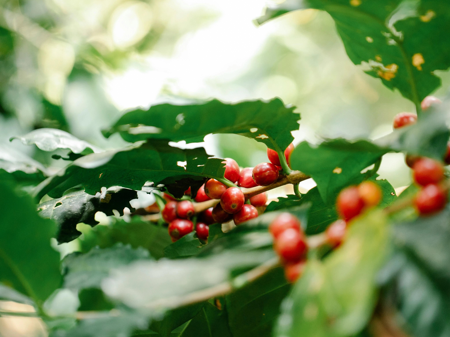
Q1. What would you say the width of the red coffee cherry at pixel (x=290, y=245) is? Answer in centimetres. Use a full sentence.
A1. The breadth of the red coffee cherry at pixel (x=290, y=245) is about 1.2 cm.

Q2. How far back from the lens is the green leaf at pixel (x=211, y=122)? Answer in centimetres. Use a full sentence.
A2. Along the camera's viewing axis, the green leaf at pixel (x=211, y=122) is 19.9 cm out.

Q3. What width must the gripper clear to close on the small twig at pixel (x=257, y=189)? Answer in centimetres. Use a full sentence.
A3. The true width of the small twig at pixel (x=257, y=189) is 0.4 cm.

